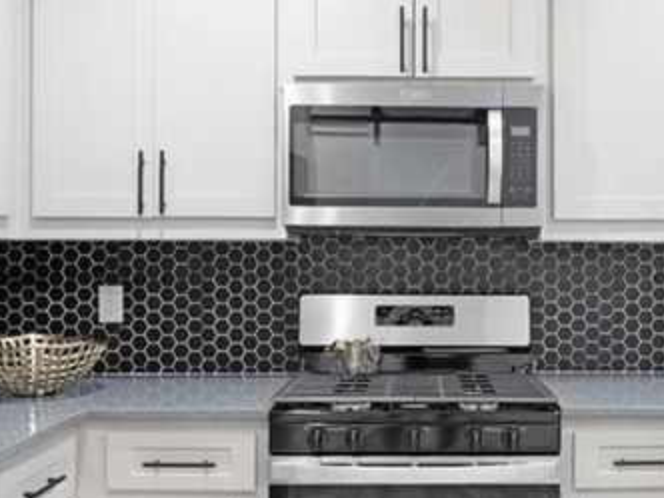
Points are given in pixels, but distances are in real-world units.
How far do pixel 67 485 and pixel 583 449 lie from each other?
4.33 ft

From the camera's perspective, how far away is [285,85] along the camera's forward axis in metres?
2.67

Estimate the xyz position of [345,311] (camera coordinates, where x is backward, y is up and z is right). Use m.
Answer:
(-3.00, -0.20, 0.05)

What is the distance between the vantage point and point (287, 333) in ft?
10.0

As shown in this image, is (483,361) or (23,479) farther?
(483,361)

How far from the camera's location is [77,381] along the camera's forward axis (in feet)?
9.11

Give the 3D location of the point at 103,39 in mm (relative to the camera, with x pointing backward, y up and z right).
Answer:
(-2781, 613, -659)

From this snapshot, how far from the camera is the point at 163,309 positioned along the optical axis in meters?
3.09

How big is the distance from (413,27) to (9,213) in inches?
50.0

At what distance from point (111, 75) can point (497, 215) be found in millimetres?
1201

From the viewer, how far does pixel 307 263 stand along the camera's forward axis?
3047mm

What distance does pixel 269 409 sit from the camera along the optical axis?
2.42 metres

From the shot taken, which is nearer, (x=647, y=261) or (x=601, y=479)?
(x=601, y=479)

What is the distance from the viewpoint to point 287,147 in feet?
8.74

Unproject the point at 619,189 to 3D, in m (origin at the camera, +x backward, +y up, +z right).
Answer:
(-2.67, 0.18, 0.86)

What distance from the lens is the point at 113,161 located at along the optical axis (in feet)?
9.12

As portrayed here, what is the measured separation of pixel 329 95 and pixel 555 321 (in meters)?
1.06

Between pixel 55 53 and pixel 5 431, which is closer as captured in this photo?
pixel 5 431

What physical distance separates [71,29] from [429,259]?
1291mm

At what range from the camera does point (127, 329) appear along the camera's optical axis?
10.2 ft

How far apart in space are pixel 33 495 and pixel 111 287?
1024 mm
